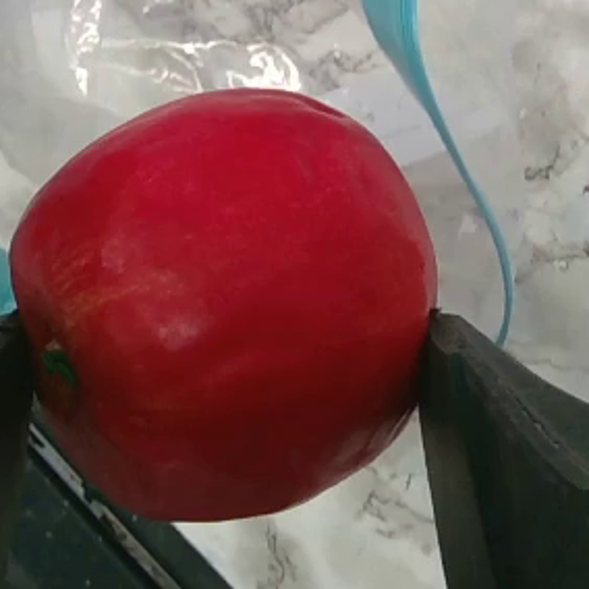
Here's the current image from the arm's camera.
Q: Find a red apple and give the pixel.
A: (222, 297)
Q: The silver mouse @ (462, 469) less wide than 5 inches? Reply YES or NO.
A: Silver mouse not found
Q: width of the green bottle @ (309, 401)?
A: No green bottle in this image
